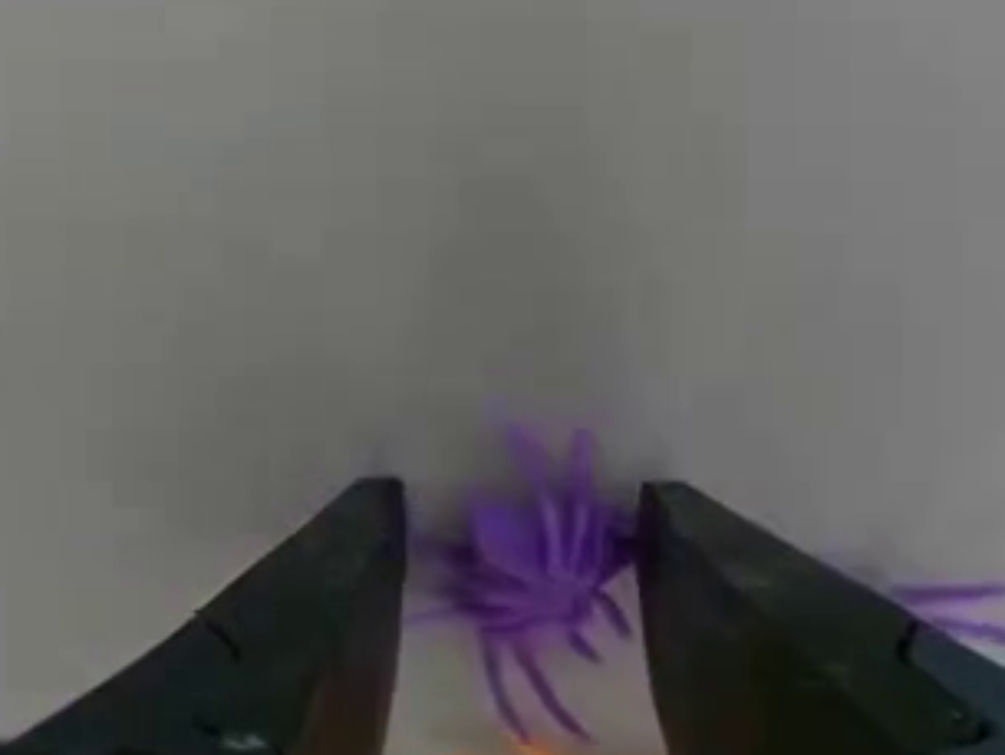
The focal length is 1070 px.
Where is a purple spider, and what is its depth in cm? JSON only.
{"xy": [542, 555], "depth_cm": 11.3}
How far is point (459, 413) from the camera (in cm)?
11.3
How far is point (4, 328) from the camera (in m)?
0.108
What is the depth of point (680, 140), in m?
0.106
